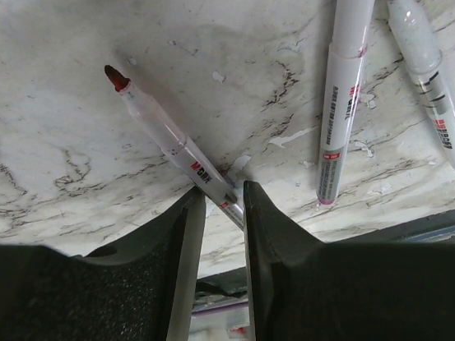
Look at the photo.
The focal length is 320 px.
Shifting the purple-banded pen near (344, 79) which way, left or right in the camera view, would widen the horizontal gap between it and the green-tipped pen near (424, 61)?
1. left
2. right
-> 1
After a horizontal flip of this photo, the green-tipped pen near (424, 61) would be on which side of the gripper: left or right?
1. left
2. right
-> 1
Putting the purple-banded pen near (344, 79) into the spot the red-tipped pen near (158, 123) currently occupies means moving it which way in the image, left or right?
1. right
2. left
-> 2
